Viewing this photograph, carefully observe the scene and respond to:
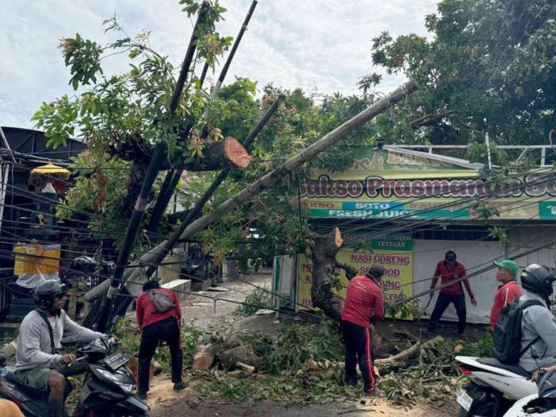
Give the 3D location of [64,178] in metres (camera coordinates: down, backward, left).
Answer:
(-0.76, -12.54, 5.38)

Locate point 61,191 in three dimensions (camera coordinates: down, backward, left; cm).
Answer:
(-49, -1384, 601)

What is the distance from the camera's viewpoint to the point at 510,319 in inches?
168

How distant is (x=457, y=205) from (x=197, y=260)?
15.1ft

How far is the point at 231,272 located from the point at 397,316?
11795 mm

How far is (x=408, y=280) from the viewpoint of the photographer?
10.6 metres

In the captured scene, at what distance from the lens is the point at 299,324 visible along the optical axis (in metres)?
10.4

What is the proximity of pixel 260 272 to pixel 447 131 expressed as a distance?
11.7 m

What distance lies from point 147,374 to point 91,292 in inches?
85.3

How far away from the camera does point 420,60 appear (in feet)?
44.5

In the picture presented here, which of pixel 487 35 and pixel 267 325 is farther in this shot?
pixel 487 35

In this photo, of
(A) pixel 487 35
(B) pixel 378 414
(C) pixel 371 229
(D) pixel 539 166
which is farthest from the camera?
(A) pixel 487 35

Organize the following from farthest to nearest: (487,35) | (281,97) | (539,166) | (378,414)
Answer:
(487,35) → (539,166) → (281,97) → (378,414)

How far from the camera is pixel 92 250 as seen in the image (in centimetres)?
1252

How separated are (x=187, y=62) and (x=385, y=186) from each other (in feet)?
17.2

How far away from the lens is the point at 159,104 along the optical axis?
643 centimetres

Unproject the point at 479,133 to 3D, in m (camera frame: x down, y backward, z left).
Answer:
(-1.96, -12.81, -5.28)

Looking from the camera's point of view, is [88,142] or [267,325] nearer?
[88,142]

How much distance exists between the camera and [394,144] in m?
11.3

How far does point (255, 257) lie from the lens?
9.07m

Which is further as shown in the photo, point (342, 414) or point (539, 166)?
point (539, 166)

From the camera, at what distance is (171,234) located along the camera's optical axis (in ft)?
25.7

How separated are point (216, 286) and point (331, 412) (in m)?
13.4
